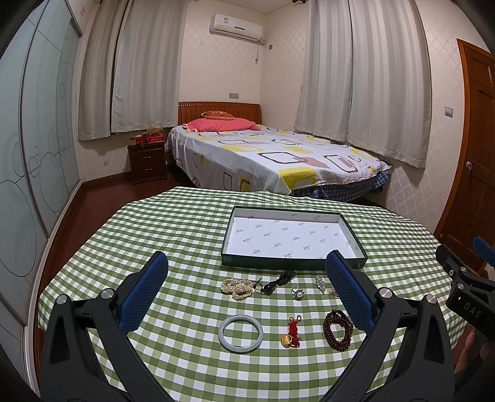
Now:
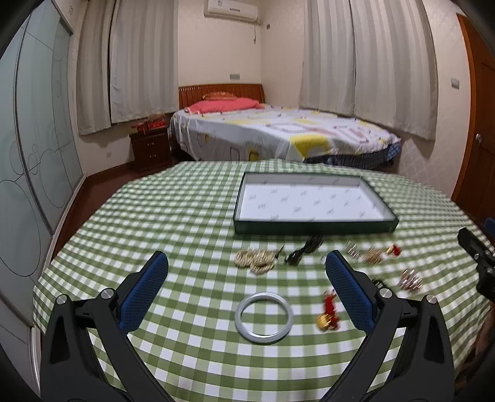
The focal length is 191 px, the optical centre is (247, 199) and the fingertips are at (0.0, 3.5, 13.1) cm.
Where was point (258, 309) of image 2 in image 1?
[236, 327]
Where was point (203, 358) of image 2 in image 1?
[193, 361]
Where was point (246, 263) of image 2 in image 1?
[230, 290]
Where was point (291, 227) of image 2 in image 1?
[269, 261]
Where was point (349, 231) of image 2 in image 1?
[319, 267]
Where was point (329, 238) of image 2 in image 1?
[301, 273]
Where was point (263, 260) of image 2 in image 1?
[243, 288]
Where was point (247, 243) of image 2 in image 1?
[231, 273]
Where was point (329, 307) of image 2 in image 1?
[293, 329]
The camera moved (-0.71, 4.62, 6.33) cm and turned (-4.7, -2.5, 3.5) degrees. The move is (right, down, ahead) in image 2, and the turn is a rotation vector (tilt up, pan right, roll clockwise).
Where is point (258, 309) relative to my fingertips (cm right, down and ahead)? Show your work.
In image 1: (236, 327)
Lens distortion: too large to triangulate
Depth by eye ≈ 20.9 cm
Right of the camera ≈ 1.3 cm
Down from the camera ≈ 13.6 cm
Offset = (right, down, depth) - fingertips = (1.3, 13.6, 20.9) - (0.0, 3.5, 13.1) = (1.3, 10.1, 7.8) cm
If I closed now, would that point be between the fingertips? no
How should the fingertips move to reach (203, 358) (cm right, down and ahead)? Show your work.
In image 1: (193, 361)
Lens distortion: too large to triangulate
Depth by eye ≈ 15.0 cm
Right of the camera ≈ -4.8 cm
Down from the camera ≈ 17.3 cm
Offset = (right, down, depth) - fingertips = (-4.8, 17.3, 15.0) - (0.0, 3.5, 13.1) = (-4.8, 13.8, 1.9) cm
If I closed now, would that point be between the fingertips? no
